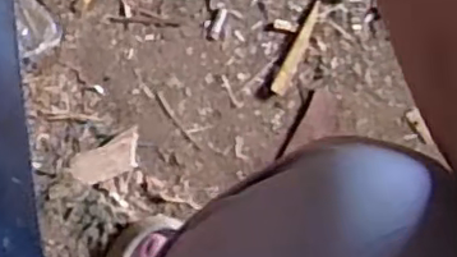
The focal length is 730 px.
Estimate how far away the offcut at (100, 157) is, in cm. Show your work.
Opposite edges: (68, 172), (139, 136)
Real size ~ 7.7 cm
Size in the image = sqrt((139 - 68)**2 + (172 - 136)**2) = 80 px
Depth = focal length * real size / size in the image = 730 * 7.7 / 80 = 70.3 cm
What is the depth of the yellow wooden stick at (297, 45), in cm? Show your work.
Opposite edges: (321, 5), (273, 95)
Real size ~ 10.6 cm
Size in the image = sqrt((321 - 273)**2 + (95 - 5)**2) = 102 px
Depth = focal length * real size / size in the image = 730 * 10.6 / 102 = 75.9 cm
